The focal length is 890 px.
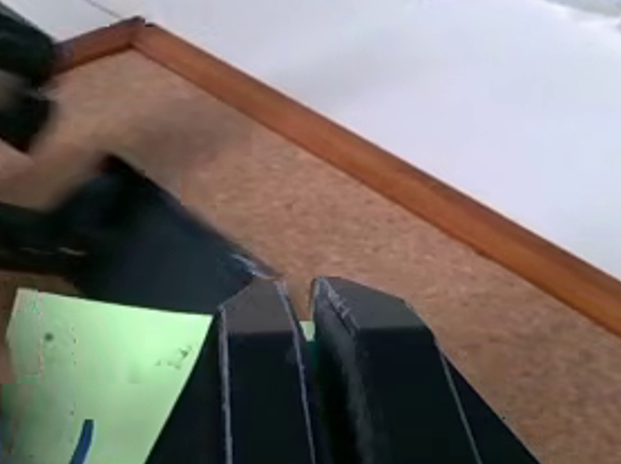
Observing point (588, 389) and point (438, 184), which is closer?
point (588, 389)

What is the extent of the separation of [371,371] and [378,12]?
367mm

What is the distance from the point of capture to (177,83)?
0.341 metres

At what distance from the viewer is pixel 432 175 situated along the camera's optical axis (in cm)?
31.0

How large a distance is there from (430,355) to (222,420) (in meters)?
0.019

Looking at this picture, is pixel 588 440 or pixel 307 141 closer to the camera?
pixel 588 440

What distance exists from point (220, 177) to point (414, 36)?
153 millimetres

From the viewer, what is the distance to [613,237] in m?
0.290

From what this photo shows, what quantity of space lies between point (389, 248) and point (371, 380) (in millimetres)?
195

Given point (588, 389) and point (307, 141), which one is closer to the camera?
point (588, 389)

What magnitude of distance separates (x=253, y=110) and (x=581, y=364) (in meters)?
0.151

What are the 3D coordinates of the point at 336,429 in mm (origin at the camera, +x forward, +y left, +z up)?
(75, -2, -17)

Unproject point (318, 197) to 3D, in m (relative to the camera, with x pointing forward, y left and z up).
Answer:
(0.285, -0.002, 0.011)

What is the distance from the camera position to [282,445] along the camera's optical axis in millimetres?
66

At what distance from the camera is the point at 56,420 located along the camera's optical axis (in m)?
0.118

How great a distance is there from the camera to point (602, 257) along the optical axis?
281mm

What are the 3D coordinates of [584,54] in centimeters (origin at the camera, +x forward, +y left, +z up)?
(40.1, -11.7, 7.6)

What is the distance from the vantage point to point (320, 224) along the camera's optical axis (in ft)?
0.898

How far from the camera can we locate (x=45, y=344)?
0.129 m

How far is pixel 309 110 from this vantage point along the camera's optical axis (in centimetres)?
32.8

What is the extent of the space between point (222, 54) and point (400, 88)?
76 mm
